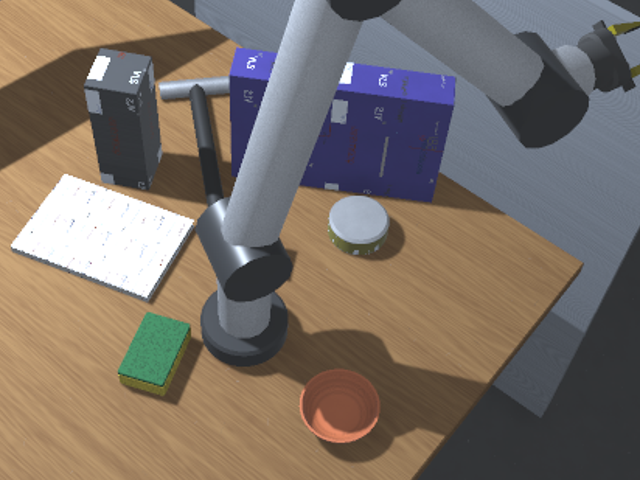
distance camera to the book seen at 104,236 (m): 1.37
Euclidean the bowl seen at 339,406–the can seen at 358,224 (m): 0.27
line length the book seen at 104,236 to the hammer seen at 201,125 (m): 0.23
the spot at 342,372 ↔ the spot at 145,375 distance (m): 0.24
the bowl seen at 339,406 distance to camera (m): 1.25
camera-to-can seen at 358,224 distance (m): 1.38
closest between the spot at 145,375 and the hammer seen at 201,125: spot at 145,375
distance from camera to the spot at 222,22 (m): 2.09
